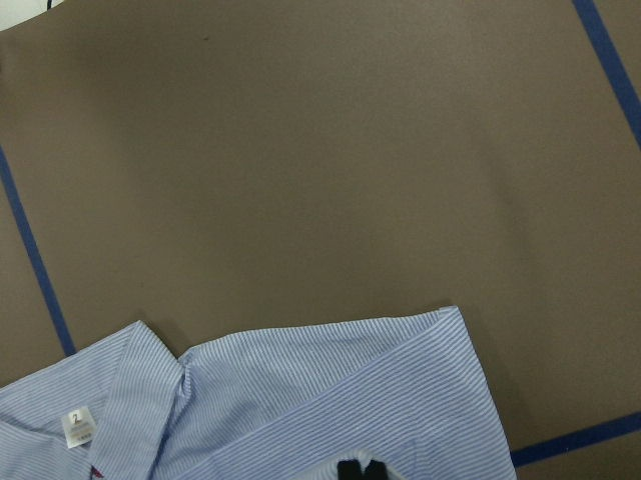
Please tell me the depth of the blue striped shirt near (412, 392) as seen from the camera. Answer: approx. 27.4 cm
